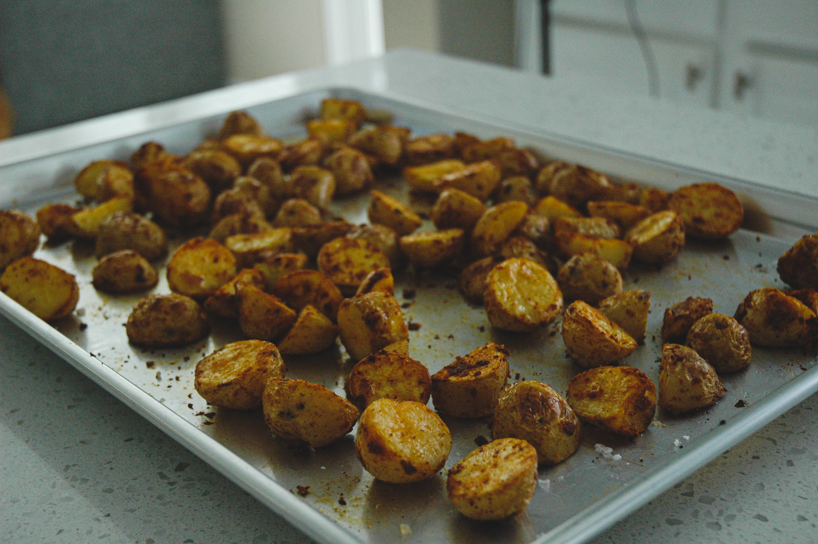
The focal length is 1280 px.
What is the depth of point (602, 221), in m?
0.76
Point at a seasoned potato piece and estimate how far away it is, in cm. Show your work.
Position in the image: (402, 441)
Endpoints: (358, 432), (448, 451)
Span in the image = sqrt((448 - 358)**2 + (451 - 432)**2) = 92 px
Real span ~ 3.9 cm
Depth = focal length * real span / span in the image = 1280 * 3.9 / 92 = 54.3 cm
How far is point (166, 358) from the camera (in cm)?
66.2
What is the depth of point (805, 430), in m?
0.58
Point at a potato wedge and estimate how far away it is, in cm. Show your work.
Position in the image: (238, 374)
Endpoints: (196, 391), (280, 355)
Span in the image = sqrt((280 - 196)**2 + (391 - 355)**2) = 91 px
Real span ~ 4.3 cm
Depth = focal length * real span / span in the image = 1280 * 4.3 / 91 = 60.5 cm
